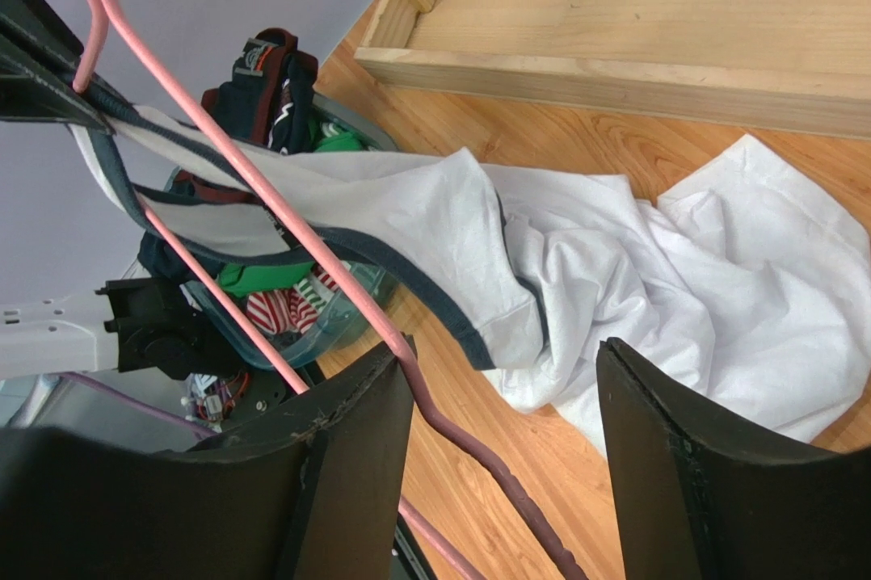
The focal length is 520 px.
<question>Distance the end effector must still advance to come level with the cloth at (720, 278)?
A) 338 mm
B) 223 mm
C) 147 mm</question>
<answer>C)</answer>
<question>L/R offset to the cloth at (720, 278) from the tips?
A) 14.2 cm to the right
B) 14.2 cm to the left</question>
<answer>A)</answer>
